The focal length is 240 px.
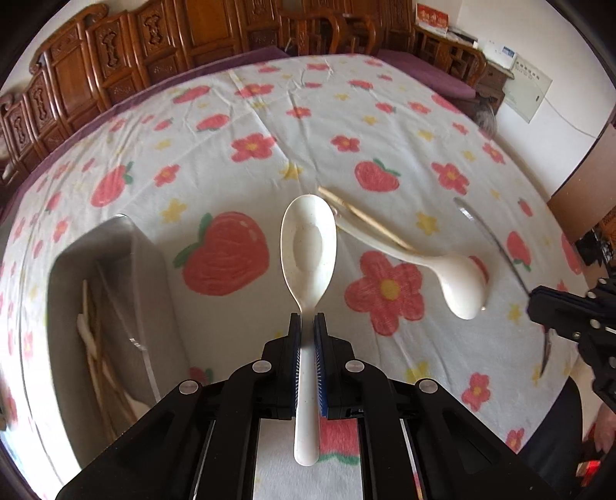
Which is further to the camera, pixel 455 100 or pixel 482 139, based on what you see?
pixel 455 100

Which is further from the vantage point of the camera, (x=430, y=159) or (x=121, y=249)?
(x=430, y=159)

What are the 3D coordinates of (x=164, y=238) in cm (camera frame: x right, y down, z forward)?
(-13.6, -2.2, 19.4)

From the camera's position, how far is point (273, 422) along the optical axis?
135 millimetres

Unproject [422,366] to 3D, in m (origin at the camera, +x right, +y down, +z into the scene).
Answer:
(0.088, 0.080, 0.152)

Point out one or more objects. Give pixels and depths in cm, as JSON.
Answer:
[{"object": "counter", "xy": [347, 115], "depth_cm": 28.5}, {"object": "white rice spoon", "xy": [308, 246], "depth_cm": 14.0}, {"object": "grey utensil box", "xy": [112, 292], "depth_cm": 16.7}]

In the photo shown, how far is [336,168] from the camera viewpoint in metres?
0.23

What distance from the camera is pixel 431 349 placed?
0.519ft

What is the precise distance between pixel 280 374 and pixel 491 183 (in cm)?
34.9

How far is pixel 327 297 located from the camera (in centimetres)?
17.5

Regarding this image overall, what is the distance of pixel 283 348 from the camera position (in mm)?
92

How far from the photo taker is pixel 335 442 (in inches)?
5.09

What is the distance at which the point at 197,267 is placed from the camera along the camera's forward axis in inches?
7.21

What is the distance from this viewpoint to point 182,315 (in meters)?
0.17

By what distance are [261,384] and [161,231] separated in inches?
7.56

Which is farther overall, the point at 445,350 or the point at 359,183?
the point at 359,183

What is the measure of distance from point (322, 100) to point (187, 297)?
32.9cm

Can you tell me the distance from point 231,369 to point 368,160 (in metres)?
0.24
